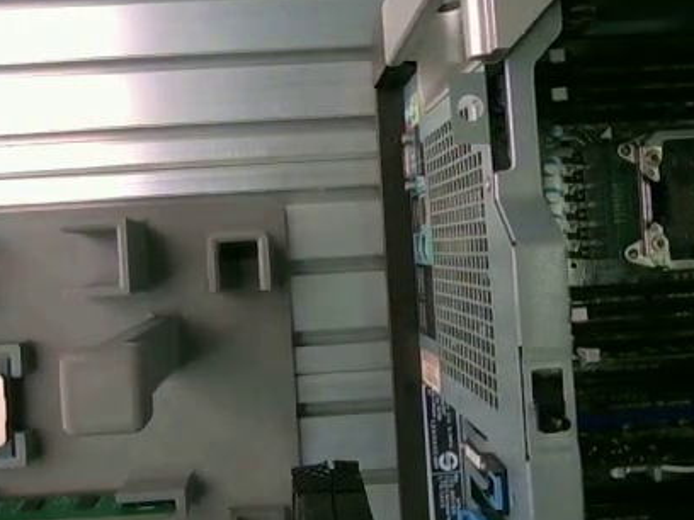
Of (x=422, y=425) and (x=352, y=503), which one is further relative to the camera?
(x=422, y=425)

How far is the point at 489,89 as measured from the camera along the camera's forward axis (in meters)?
0.231

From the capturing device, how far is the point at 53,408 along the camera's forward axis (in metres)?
0.358

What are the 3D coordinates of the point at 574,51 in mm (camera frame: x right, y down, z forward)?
(121, -112, 368)

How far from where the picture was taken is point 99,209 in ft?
1.189

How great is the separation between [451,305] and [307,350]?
0.356 feet

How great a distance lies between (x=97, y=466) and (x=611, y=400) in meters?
0.278

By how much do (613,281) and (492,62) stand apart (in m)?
0.189

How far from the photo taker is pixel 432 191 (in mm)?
317

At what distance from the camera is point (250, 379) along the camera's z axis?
1.216ft

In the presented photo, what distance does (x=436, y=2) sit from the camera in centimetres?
24.2

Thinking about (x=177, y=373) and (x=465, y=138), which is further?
(x=177, y=373)

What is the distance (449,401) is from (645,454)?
0.295ft

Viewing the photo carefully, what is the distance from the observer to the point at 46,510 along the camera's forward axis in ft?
1.121

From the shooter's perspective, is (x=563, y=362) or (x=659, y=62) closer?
(x=563, y=362)

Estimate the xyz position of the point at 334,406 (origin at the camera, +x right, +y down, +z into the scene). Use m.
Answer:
(-0.008, 0.082, 0.382)

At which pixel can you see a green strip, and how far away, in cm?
[55,505], 34.6 cm

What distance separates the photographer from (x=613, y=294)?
1.228 feet
